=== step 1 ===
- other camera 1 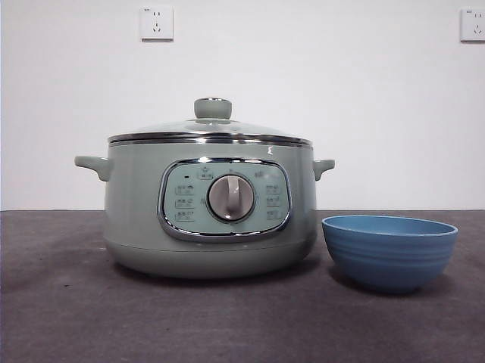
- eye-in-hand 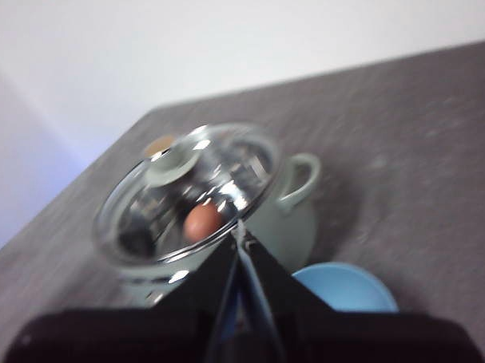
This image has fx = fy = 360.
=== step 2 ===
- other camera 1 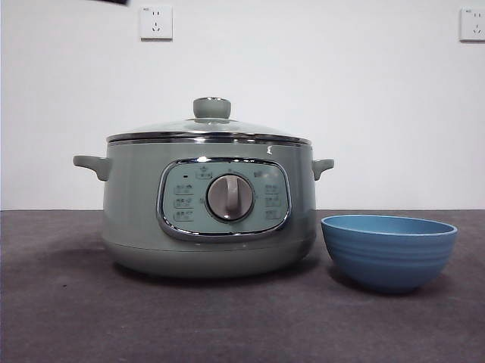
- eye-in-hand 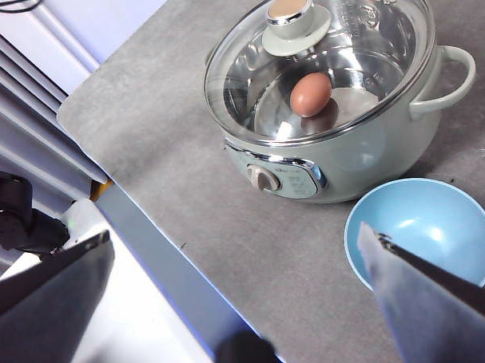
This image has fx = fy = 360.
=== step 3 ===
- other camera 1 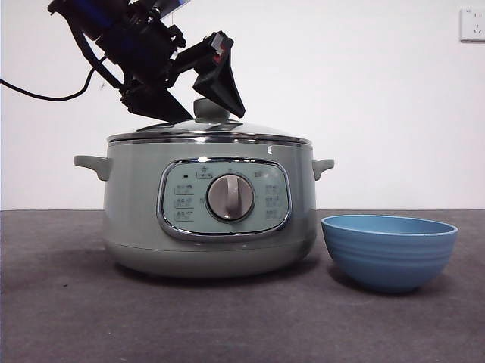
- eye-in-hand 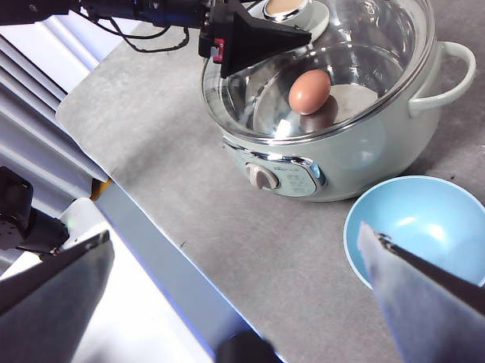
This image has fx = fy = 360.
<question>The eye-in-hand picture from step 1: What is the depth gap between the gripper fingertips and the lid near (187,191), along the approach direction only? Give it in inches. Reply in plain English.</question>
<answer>The forward distance from the fingertips along the gripper's pointing direction to the lid near (187,191) is 13.9 inches.</answer>
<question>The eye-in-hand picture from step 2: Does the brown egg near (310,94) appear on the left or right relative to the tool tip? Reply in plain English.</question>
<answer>The brown egg near (310,94) lies to the gripper's right.</answer>
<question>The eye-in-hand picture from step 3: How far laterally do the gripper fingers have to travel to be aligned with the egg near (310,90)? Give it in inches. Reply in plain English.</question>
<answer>To line the gripper up with the egg near (310,90), it needs to move 3.2 inches to the right.</answer>
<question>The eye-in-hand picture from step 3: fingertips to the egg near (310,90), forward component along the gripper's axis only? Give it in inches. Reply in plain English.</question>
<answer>The fingertips would draw level with the egg near (310,90) after a forward move of 11.9 inches.</answer>
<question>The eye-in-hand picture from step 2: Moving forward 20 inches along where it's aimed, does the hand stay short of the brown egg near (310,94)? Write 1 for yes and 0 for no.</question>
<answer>0</answer>
